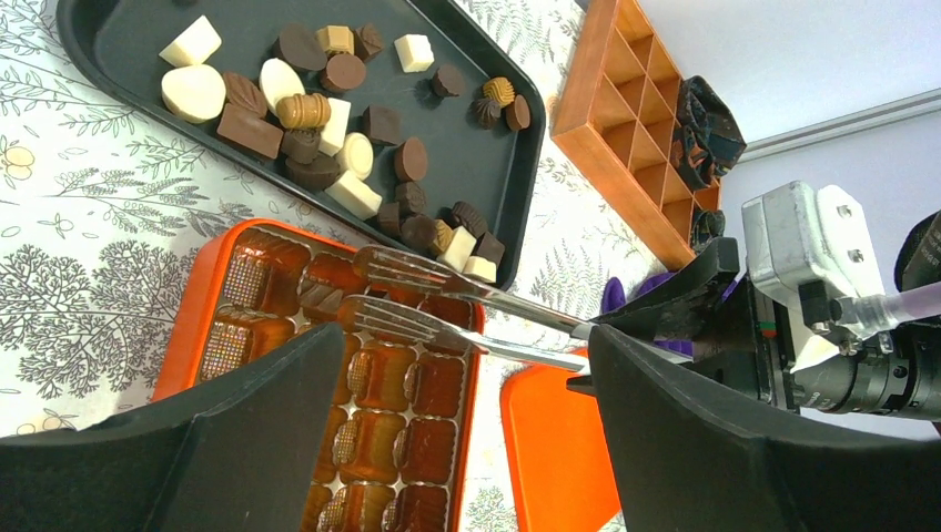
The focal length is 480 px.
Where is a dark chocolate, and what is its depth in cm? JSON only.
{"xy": [410, 154], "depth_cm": 37.3}
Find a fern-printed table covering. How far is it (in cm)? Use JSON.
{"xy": [119, 194], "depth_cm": 25.4}
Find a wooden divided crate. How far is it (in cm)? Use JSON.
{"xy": [616, 113], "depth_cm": 58.8}
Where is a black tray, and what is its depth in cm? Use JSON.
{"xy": [115, 32], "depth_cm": 26.2}
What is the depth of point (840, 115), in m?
0.825
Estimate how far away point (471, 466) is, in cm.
39.9
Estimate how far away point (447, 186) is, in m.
0.420
